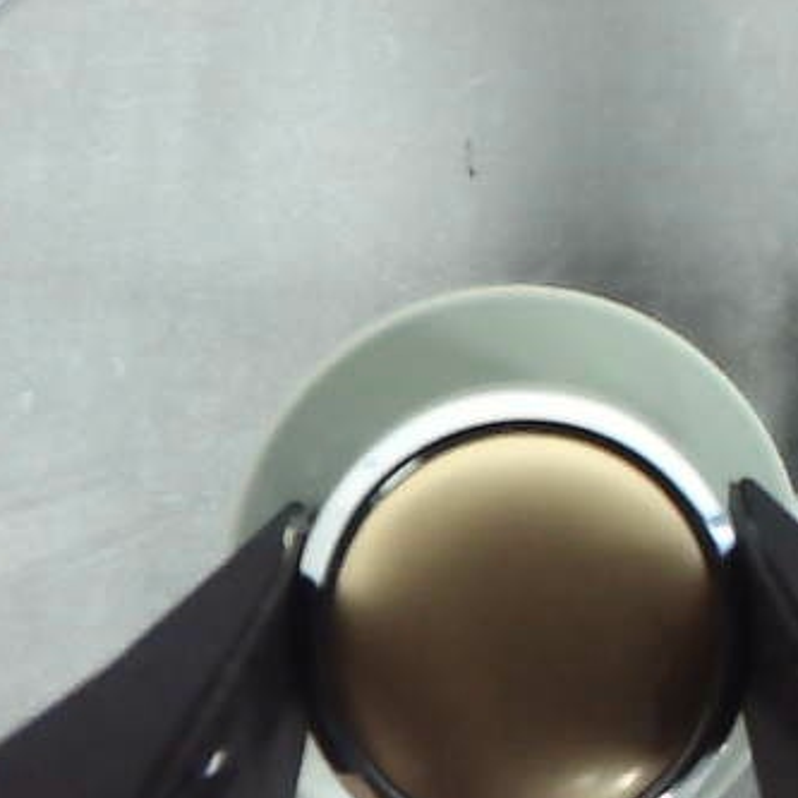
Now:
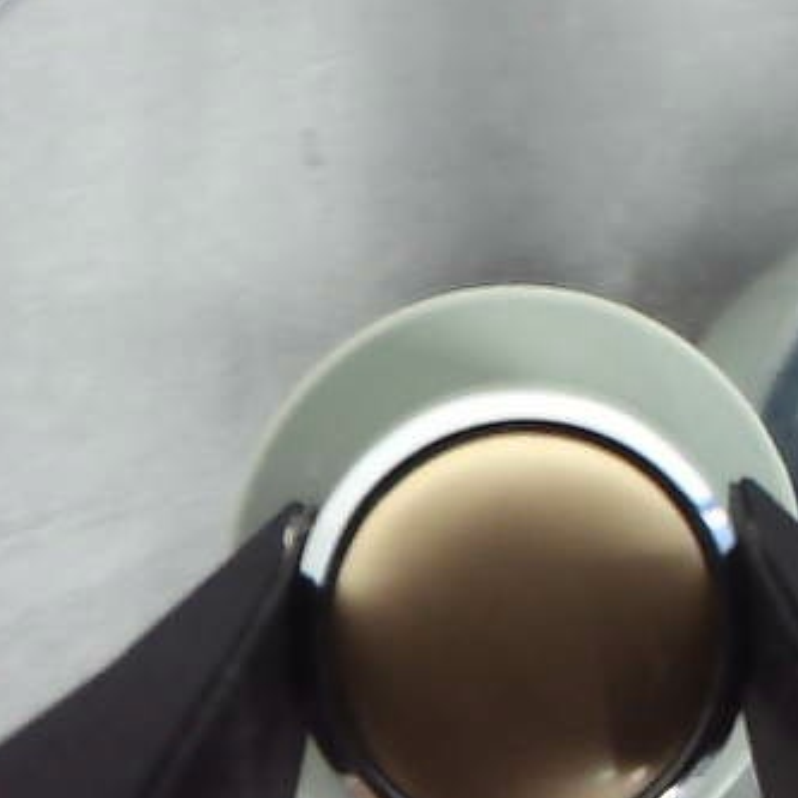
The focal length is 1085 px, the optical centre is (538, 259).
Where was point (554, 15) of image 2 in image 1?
[713, 40]
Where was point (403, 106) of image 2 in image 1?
[559, 124]
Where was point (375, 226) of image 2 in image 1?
[526, 241]
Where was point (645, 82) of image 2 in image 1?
out of view
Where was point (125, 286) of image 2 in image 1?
[283, 287]
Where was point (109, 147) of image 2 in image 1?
[273, 150]
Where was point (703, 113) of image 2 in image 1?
out of view
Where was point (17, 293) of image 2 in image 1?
[180, 288]
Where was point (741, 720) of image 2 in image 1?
on the gripper
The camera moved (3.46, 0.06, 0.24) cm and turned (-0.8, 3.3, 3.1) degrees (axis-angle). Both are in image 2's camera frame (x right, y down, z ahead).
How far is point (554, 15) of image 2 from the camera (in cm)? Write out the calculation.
In image 1: (713, 40)
Lens distortion: small
With the camera's turn undone = (713, 40) rotated by (0.8, -3.3, -3.1) degrees = (637, 18)
Parallax in x = 637 - 554 = 83 px
Pixels from centre = 637 - 538 = 99 px
Depth = (focal length × move right - pixels from centre × move ahead) / parallax = (1085 × 3.46 - 99 × 0.24) / 83 = (3754.1 - 23.76) / 83 = 3730.34 / 83 = 44.9 cm
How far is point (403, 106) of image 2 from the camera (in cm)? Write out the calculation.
In image 1: (559, 124)
Lens distortion: small
With the camera's turn undone = (559, 124) rotated by (0.8, -3.3, -3.1) degrees = (489, 109)
Parallax in x = 489 - 403 = 86 px
Pixels from centre = 489 - 538 = -49 px
Depth = (focal length × move right - pixels from centre × move ahead) / parallax = (1085 × 3.46 - (-49) × 0.24) / 86 = (3754.1 - (-11.76)) / 86 = 3765.86 / 86 = 43.8 cm
